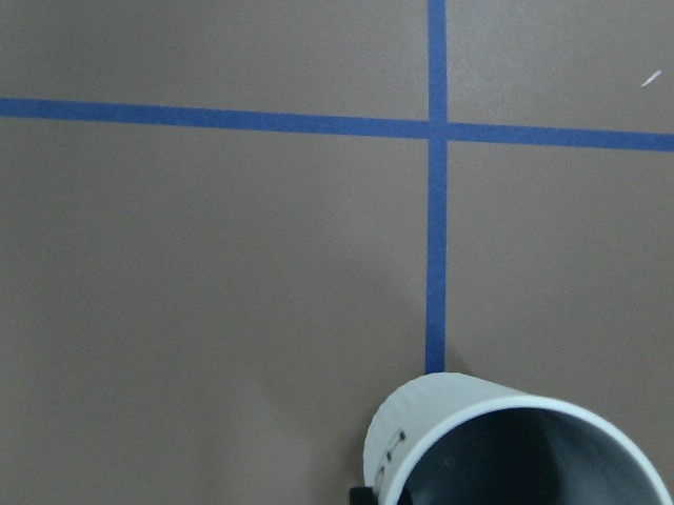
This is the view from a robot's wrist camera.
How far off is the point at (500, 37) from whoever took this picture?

Approx. 26.5 centimeters.

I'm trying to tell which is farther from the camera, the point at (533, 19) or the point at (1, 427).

The point at (533, 19).

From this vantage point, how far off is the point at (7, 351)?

Approx. 23.2 centimeters.

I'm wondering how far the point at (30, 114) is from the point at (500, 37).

Approx. 25.0 centimeters.

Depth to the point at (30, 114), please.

Approx. 24.6 centimeters.

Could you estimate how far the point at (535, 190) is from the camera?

Approx. 25.6 centimeters.

